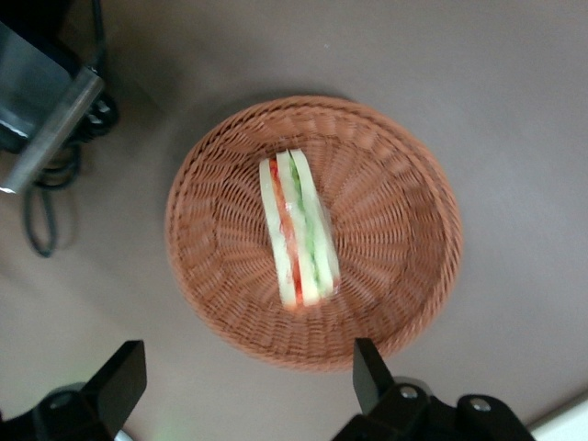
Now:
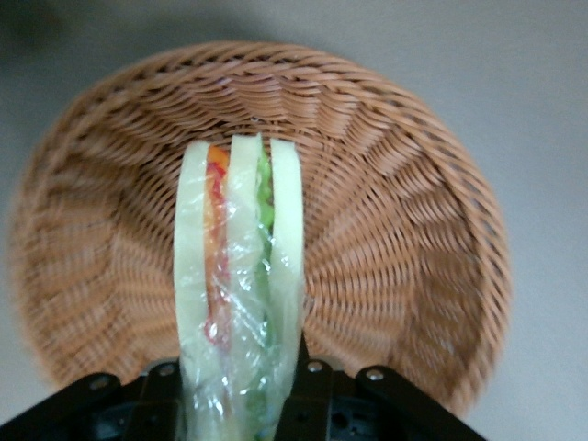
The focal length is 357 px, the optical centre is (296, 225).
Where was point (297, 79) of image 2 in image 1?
[299, 114]
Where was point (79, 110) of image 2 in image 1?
[191, 159]
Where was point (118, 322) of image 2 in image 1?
[229, 280]
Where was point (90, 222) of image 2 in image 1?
[204, 220]
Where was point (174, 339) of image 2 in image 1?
[264, 284]
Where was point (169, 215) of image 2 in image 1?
[246, 206]
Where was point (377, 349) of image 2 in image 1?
[393, 264]
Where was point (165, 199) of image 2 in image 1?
[242, 197]
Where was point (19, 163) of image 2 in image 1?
[155, 198]
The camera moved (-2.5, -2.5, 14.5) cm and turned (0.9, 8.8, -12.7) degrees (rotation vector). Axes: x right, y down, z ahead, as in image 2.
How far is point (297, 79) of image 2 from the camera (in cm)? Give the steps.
In image 1: (299, 114)
Lens distortion: small
Without the rotation = (299, 114) rotated by (-0.9, -8.8, 12.7) degrees = (268, 117)
Shift in y = 117 − 79 = 38 px
Pixels from centre = 117 − 225 = -108 px
Depth = (focal length × move down − pixels from centre × move ahead) ÷ shift = (357 × (-2.5) − (-108) × 14.5) ÷ 38 = (-892.5 − (-1566)) ÷ 38 = 673.5 ÷ 38 = 17.7 cm
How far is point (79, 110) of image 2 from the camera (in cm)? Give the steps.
In image 1: (191, 159)
Lens distortion: small
Without the rotation = (191, 159) rotated by (-0.9, -8.8, 12.7) degrees = (147, 132)
Shift in x = 147 − 79 = 68 px
Pixels from centre = 147 − 296 = -149 px
Depth = (focal length × move right − pixels from centre × move ahead) ÷ shift = (357 × (-2.5) − (-149) × 14.5) ÷ 68 = (-892.5 − (-2160.5)) ÷ 68 = 1268 ÷ 68 = 18.6 cm
